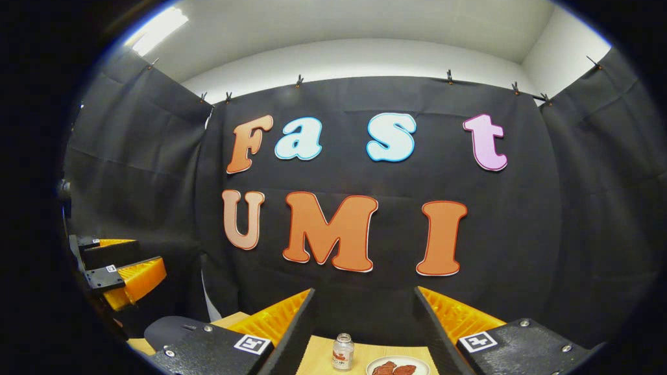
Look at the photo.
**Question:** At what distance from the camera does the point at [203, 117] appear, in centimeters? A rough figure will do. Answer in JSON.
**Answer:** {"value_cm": 101}

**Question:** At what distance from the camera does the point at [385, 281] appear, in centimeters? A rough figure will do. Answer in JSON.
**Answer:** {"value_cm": 62}

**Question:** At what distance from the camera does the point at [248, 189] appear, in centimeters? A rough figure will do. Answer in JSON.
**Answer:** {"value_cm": 86}

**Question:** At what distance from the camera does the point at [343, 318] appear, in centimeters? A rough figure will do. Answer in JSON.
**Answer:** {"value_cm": 63}

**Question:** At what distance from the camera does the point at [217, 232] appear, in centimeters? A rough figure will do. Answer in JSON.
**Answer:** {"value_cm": 88}

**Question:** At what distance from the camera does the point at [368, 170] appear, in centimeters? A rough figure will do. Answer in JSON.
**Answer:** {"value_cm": 72}

